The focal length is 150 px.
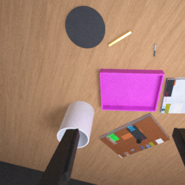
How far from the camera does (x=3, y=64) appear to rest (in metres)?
0.47

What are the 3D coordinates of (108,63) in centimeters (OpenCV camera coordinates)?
(4.6, -7.9, 41.4)

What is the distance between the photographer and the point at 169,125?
51.5cm

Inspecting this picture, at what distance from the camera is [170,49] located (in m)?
0.37

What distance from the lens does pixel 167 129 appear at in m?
0.53

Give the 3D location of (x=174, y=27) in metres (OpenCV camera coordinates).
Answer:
(0.192, -0.151, 0.336)

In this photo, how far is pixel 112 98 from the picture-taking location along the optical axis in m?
0.48

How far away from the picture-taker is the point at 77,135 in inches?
4.81

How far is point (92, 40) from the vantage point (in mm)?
382

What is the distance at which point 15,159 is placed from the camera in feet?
2.51

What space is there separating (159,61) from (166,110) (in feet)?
0.55

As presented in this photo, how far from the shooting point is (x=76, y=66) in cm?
43.5

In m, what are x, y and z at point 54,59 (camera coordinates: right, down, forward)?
(-0.100, -0.088, 0.434)
